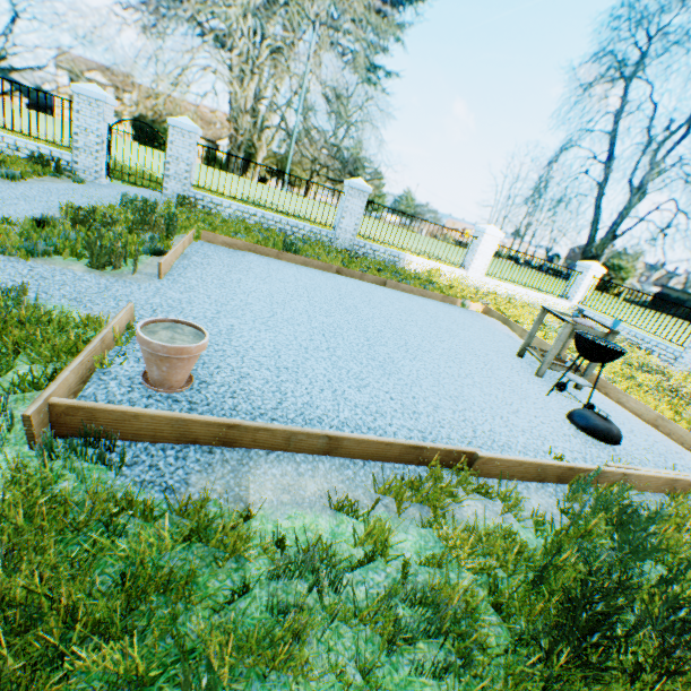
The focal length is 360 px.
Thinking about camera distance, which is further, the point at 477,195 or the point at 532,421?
the point at 477,195

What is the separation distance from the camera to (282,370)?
3523mm

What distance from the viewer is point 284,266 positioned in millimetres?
7662

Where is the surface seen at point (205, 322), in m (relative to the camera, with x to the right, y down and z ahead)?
(-1.60, -0.25, 4.10)

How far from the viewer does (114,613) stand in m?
1.42

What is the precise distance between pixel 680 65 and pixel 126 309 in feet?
234

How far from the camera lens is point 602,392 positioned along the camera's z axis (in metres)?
6.62

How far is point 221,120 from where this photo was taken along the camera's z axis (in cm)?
5621

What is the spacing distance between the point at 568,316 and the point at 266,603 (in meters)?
6.51

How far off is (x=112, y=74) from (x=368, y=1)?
36.5 metres

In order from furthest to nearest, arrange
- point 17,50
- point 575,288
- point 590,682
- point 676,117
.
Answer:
point 676,117 → point 17,50 → point 575,288 → point 590,682

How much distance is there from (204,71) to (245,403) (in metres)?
66.9

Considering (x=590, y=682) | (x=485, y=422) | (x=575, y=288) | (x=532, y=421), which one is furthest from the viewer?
(x=575, y=288)

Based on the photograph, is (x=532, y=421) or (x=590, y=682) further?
(x=532, y=421)

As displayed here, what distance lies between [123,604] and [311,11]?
6878cm

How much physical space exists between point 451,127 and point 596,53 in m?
19.5

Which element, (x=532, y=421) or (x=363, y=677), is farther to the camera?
(x=532, y=421)

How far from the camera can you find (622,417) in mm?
5389

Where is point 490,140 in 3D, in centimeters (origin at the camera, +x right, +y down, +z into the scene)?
(2306, -3269, 5834)

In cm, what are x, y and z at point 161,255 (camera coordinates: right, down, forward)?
(-313, -153, 611)

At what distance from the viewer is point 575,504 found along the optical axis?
329cm

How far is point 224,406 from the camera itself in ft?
9.25

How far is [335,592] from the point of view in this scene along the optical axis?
1920 millimetres
